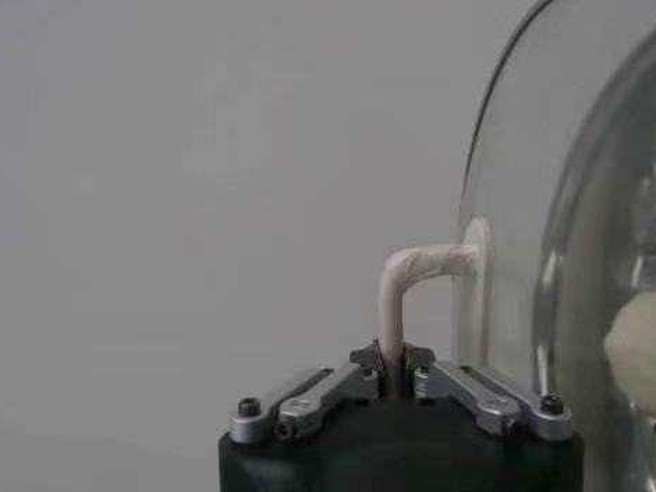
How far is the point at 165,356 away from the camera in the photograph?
0.493 metres

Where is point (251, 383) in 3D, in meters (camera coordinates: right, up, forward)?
(-0.080, -0.146, 0.492)

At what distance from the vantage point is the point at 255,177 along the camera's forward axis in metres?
0.494

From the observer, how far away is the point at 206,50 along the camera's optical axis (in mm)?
495

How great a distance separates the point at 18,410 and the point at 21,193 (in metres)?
0.224

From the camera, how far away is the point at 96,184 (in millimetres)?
496

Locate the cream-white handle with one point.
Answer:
[410,271]

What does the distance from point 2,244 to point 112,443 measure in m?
0.235

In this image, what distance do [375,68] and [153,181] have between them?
26.3cm

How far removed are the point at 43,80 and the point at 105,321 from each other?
0.260 meters

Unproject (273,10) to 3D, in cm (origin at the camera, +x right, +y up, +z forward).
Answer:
(-5.7, 25.1, 49.3)

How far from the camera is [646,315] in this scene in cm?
25.6

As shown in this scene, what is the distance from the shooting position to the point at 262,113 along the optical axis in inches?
19.43

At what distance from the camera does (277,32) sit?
1.618 ft

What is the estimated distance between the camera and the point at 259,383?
0.492 metres
